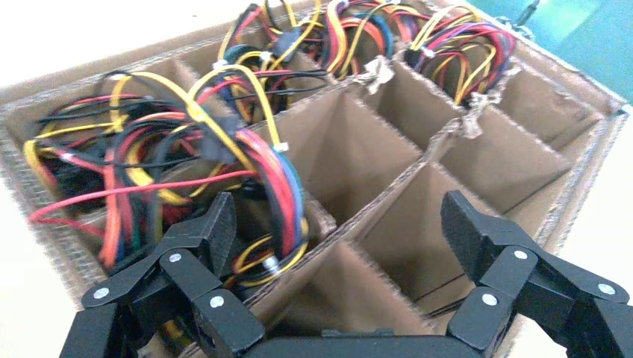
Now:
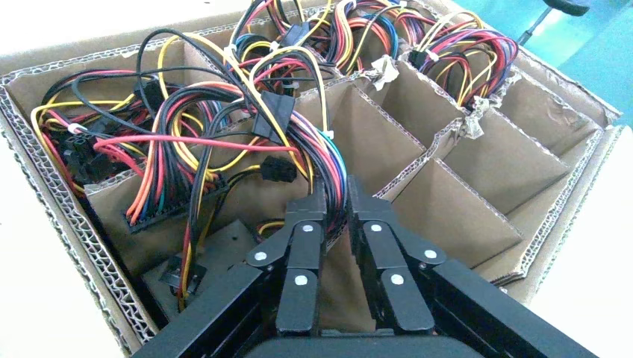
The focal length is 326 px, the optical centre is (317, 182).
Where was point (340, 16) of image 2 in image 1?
[331, 17]
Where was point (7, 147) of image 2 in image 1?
[5, 187]
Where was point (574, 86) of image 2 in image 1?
[577, 75]
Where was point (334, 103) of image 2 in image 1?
[326, 112]
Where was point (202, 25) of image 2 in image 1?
[190, 40]
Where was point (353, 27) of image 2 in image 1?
[346, 28]
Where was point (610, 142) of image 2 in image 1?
[614, 133]
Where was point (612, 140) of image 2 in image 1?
[615, 131]
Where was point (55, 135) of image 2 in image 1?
[54, 162]
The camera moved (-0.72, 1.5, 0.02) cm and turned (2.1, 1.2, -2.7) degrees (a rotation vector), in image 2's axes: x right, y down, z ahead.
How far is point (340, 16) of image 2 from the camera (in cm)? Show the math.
Same point in image 1: (331, 17)
Lens distortion: small
Without the rotation = (331, 17) rotated by (-2.1, -1.2, 2.7) degrees = (331, 33)
Parallax in y = 33 - 16 = 17 px
Pixels from centre = 33 - 182 = -149 px
Depth = (focal length * move down - pixels from centre * move ahead) / parallax = (326 * 1.5 - (-149) * 0.02) / 17 = (489 - (-2.98)) / 17 = 491.98 / 17 = 28.9 cm
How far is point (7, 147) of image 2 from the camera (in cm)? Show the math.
Same point in image 1: (5, 187)
Lens distortion: small
Without the rotation = (5, 187) rotated by (-2.1, -1.2, 2.7) degrees = (-9, 184)
Parallax in y = 184 - 147 = 37 px
Pixels from centre = 184 - 182 = 2 px
Depth = (focal length * move down - pixels from centre * move ahead) / parallax = (326 * 1.5 - 2 * 0.02) / 37 = (489 - 0.04) / 37 = 488.96 / 37 = 13.2 cm
